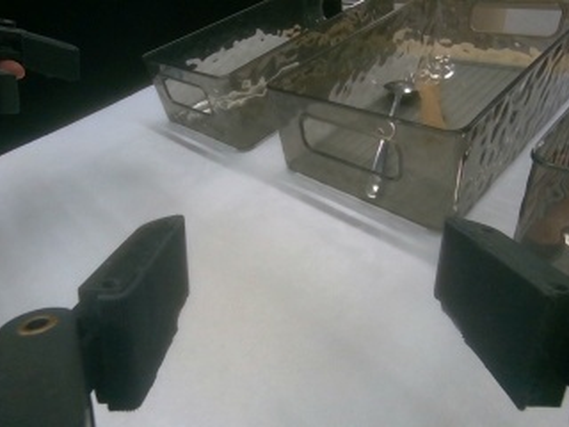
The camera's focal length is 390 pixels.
The surface at [130, 111] is how far from the camera? A rough figure will do. Write numbers in words.
=> fifty centimetres
What's the camera's distance to the surface at [312, 390]? A rough figure will do. Write numbers in words.
=> nineteen centimetres
Give me the range from the camera to the surface at [326, 157]. A rough figure will do. Write numbers in words.
=> twenty-nine centimetres
what is distance between the surface at [130, 111] and the surface at [351, 411]
A rough figure will do. Write numbers in words.
=> forty-six centimetres
please estimate depth for the surface at [424, 257]
A rough figure will do. Write numbers in words.
=> twenty-four centimetres
